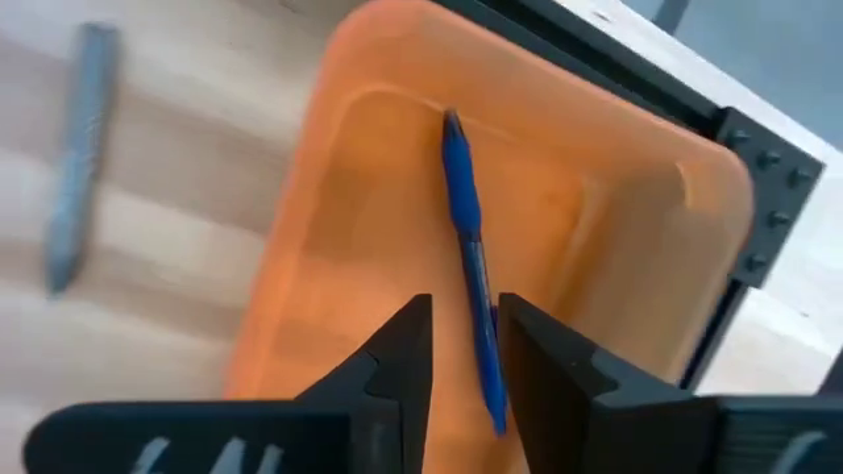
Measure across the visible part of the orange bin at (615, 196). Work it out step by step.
Physical size ≈ 15.1 cm
Edge pixels: (287, 183), (697, 339)
Size in pixels = √((697 - 287)² + (339 - 183)²) = 439 px
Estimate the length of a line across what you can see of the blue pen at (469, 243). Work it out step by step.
Physical size ≈ 14.2 cm
Edge pixels: (451, 110), (497, 433)
Size in pixels = √((497 - 451)² + (433 - 110)²) = 326 px
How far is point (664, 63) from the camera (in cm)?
18.1
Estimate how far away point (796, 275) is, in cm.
22.3
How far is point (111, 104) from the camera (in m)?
0.137
